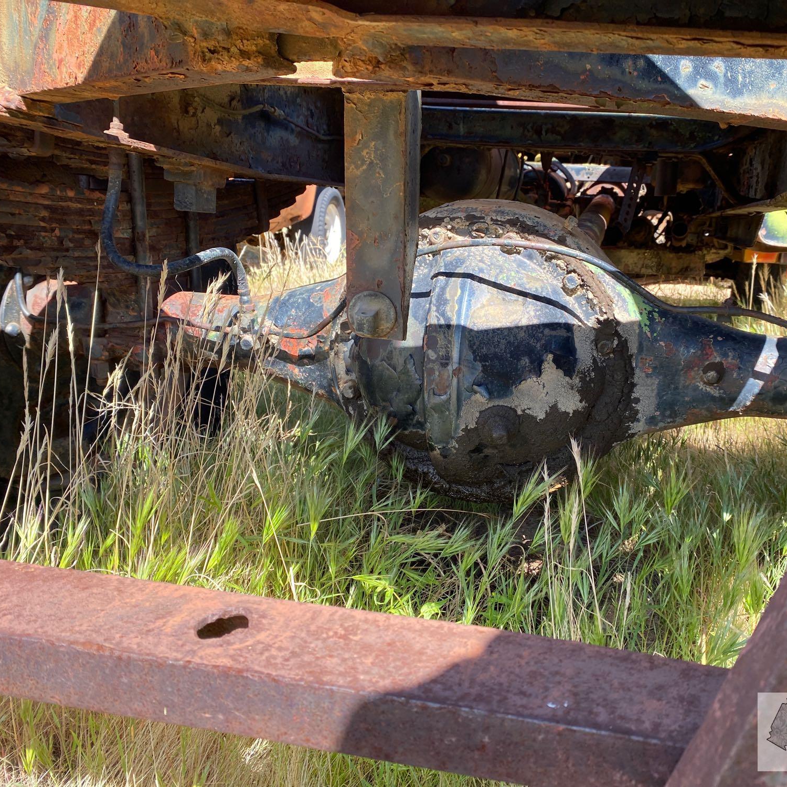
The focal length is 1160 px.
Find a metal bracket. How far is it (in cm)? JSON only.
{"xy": [381, 208], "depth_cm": 129.8}
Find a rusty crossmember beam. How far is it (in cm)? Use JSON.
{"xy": [667, 86], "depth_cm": 137.5}
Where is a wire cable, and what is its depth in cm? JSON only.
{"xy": [648, 293], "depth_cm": 165.1}
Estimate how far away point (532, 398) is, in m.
1.600
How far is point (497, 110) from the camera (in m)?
2.258
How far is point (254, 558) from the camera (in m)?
1.598
